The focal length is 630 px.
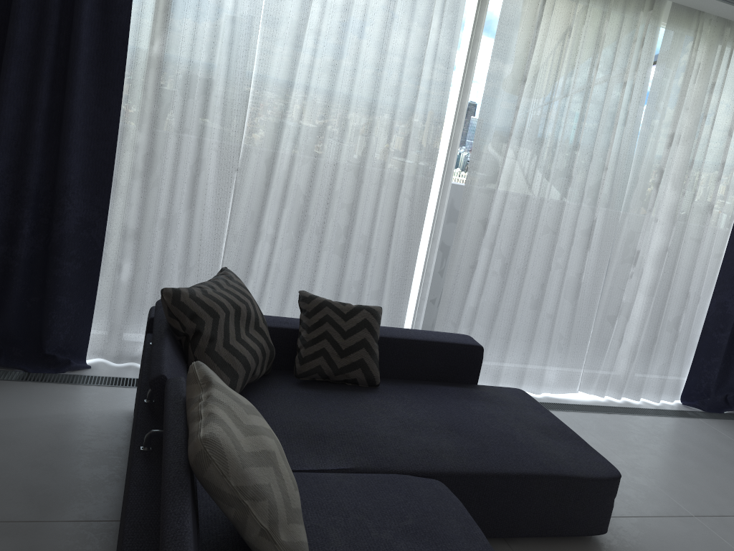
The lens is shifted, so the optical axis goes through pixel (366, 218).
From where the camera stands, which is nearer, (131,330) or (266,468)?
(266,468)

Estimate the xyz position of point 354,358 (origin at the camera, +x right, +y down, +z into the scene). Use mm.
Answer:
(-56, 617, 2805)

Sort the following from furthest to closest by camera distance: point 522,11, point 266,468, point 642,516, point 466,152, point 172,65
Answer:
point 466,152, point 522,11, point 172,65, point 642,516, point 266,468

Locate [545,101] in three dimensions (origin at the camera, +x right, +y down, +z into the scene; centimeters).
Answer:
(105, -69, 371)

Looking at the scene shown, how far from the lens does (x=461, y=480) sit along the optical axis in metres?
2.29

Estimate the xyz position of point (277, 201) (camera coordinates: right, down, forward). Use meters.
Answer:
(-0.49, -0.10, 3.45)

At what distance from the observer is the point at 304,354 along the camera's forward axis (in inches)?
108

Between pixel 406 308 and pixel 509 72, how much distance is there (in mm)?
1509

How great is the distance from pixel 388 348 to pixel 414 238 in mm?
843

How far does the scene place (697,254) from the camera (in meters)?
4.22

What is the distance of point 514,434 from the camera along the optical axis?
104 inches

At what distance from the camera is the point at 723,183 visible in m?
4.24

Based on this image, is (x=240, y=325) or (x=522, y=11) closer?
(x=240, y=325)

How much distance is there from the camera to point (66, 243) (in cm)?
308

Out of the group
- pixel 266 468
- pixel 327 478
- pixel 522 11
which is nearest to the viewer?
pixel 266 468

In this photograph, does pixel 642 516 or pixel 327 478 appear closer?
pixel 327 478

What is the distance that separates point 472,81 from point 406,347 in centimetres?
163

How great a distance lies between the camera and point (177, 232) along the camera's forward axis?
3.34 metres

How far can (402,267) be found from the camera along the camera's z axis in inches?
146

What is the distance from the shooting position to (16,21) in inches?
112

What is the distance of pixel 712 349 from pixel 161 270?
12.2 feet

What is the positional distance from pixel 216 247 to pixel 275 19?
4.03ft

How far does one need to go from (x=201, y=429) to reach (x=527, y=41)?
2.90 meters
